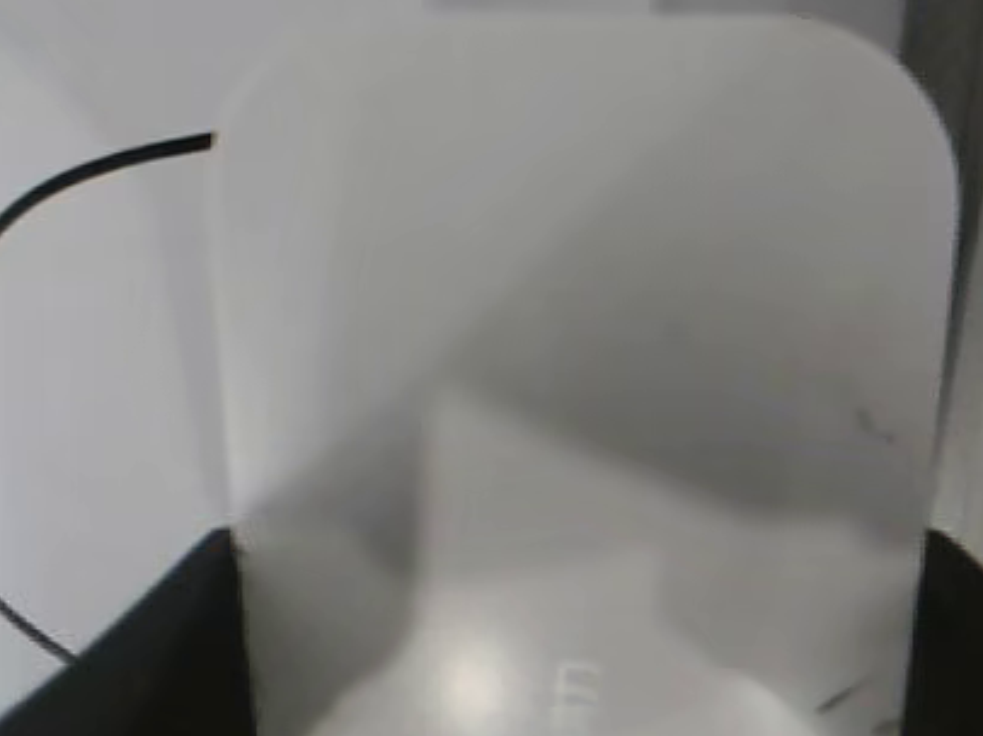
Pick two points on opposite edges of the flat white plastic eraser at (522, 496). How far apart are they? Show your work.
Actual span ~ 5.9 cm
Endpoints: (240, 496), (928, 496)
Span in pixels = 928 - 240 = 688 px
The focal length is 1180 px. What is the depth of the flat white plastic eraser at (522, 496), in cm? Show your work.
Depth = focal length * actual span / span in pixels = 1180 * 5.9 / 688 = 10.1 cm
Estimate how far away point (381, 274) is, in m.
0.10
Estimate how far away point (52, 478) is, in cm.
18.3
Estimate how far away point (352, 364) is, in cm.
10.0
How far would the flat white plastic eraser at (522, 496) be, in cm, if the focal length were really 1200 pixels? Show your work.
Depth = focal length * actual span / span in pixels = 1200 * 5.9 / 688 = 10.3 cm
